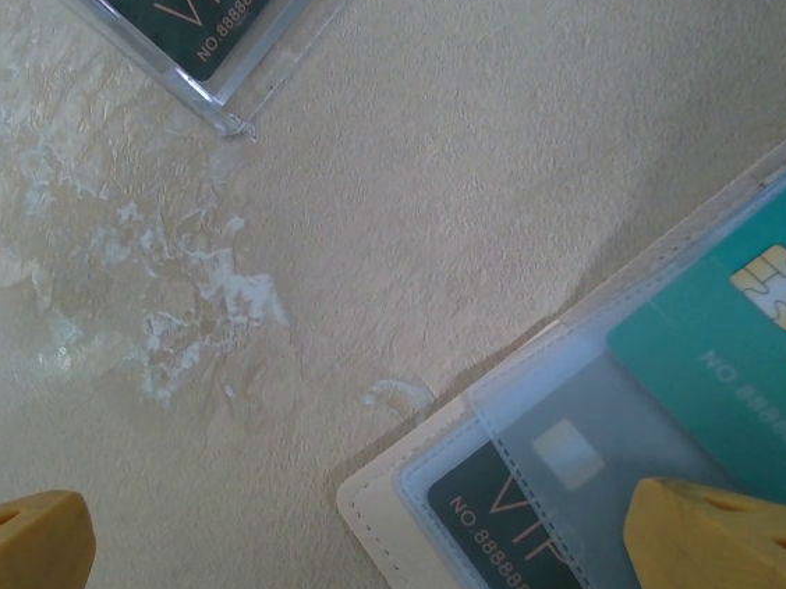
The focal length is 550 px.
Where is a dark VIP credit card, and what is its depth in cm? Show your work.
Position in the image: (523, 515)
Opposite edges: (488, 585), (554, 543)
Apparent size = √((554 - 488)² + (585 - 543)²) = 78 px
Actual size ≈ 1.5 cm
Distance from the camera = focal length · actual size / apparent size = 550 · 1.5 / 78 = 10.6 cm
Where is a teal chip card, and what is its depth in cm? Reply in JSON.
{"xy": [732, 341], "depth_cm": 9.1}
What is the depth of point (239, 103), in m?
0.135
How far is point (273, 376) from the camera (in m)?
0.125
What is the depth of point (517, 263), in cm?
11.3
